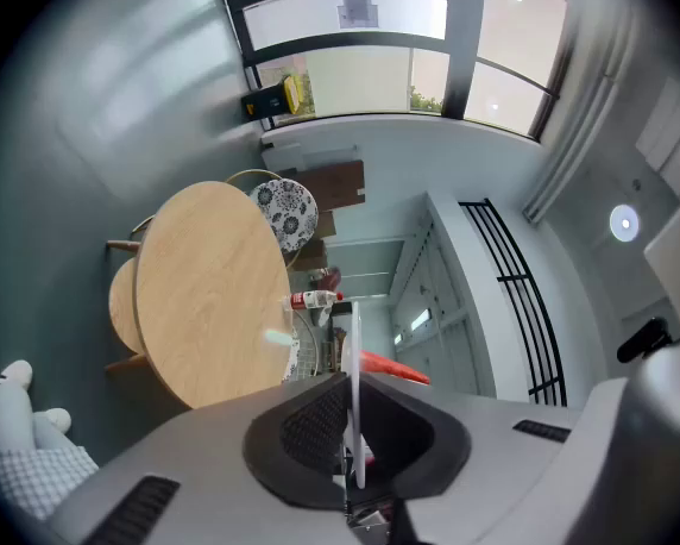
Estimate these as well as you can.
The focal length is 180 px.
[request] Estimate how far the point at (259, 375) lies from the point at (432, 271) in the physical scene. Measure in meters.
[reply] 3.32
[request] Depth order question: does the point at (227, 368) come after the point at (392, 220) going away from the camera?
[reply] No
[request] The point at (259, 375) and the point at (463, 208): which is further from the camera?
[reply] point at (463, 208)
[request] Which is the more distant of the point at (366, 168) and the point at (432, 271)?
[reply] point at (432, 271)
[request] Checking: how far is the point at (250, 155) from my camera right now in meters?
[reply] 1.74
